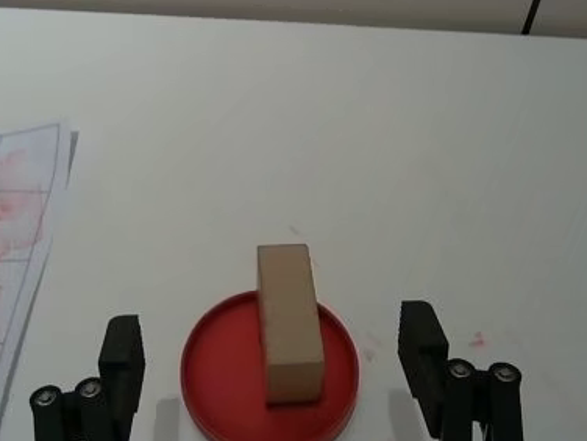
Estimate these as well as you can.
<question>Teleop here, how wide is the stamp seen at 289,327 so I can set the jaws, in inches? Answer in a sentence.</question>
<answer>The breadth of the stamp seen at 289,327 is about 0.8 inches.</answer>
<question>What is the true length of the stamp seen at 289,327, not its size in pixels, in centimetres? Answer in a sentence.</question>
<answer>The estimated length of the stamp seen at 289,327 is 5.6 centimetres.</answer>
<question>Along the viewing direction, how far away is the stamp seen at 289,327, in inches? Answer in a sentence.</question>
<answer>The stamp seen at 289,327 is at a depth of 8.2 inches.</answer>
